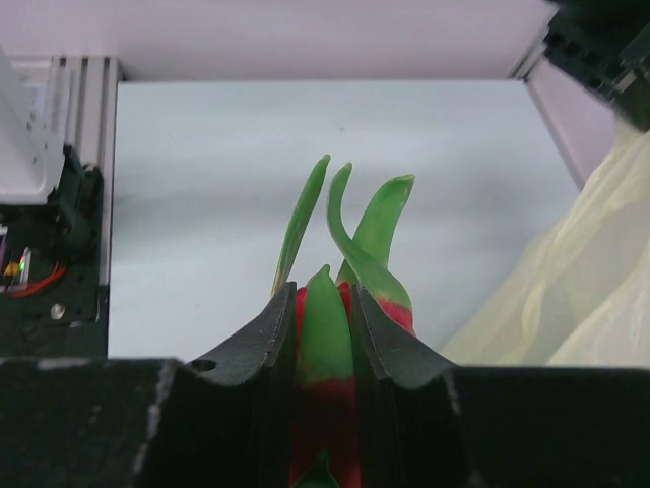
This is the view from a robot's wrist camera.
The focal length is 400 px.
Q: How much more depth does pixel <473, 153> have than pixel <152, 430>, in inches? Leave out the unit.
A: 23.8
Q: what's the real distance pixel <279, 184> to pixel <473, 153>
In inches, please. Leave out the unit.
A: 12.6
Q: If I'm looking through this camera, how far away is pixel <196, 241>, in inches? Leave out the unit.
A: 19.6
Q: Can you estimate how far pixel <84, 85> is from pixel <193, 453>, in inches? Leave out the unit.
A: 27.1
Q: Could you estimate how far pixel <193, 453> is from the camera, in inches? Leave out the unit.
A: 1.8
Q: Pick the farther one: pixel <69, 159> or pixel <279, 184>.
A: pixel <279, 184>
Q: Tell me the distance from the camera to pixel <84, 85>. In inches, please. Leave out the unit.
A: 22.9
Q: How far is pixel <196, 241> from pixel <69, 159>, in inches? Leave out the unit.
A: 6.4
